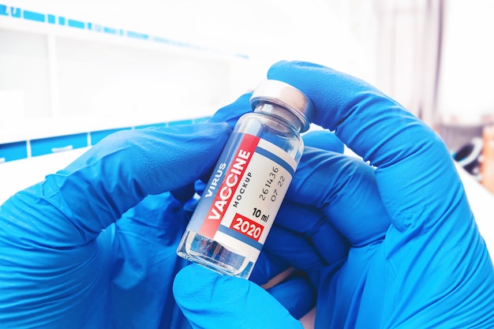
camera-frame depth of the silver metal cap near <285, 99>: 13.5 cm
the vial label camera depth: 13.0 cm
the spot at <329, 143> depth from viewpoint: 19.0 cm
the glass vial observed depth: 13.0 cm
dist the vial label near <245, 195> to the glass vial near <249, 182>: 0.4 cm
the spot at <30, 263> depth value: 12.6 cm
